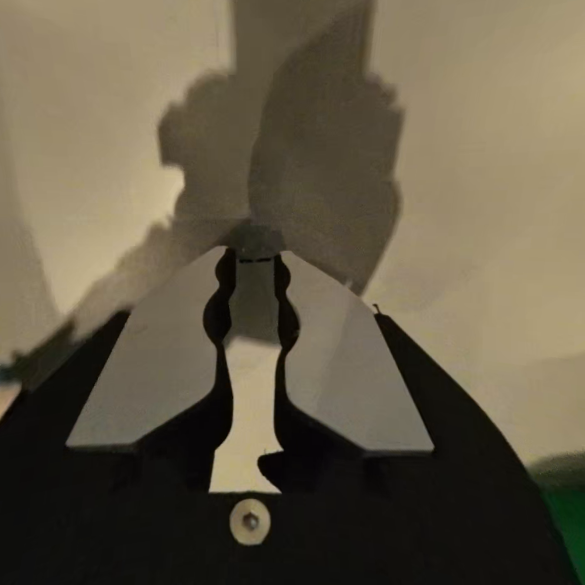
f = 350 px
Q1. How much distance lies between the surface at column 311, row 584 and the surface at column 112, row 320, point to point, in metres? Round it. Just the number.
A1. 0.07

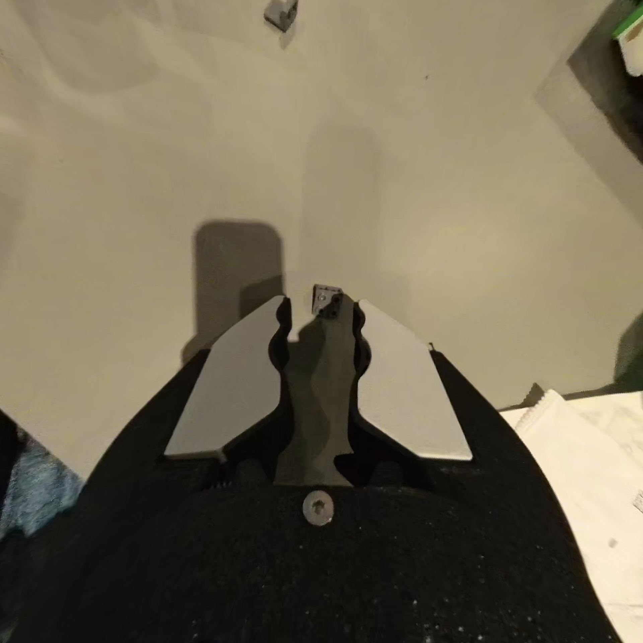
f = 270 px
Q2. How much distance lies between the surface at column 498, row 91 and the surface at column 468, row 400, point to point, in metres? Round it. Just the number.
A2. 0.26

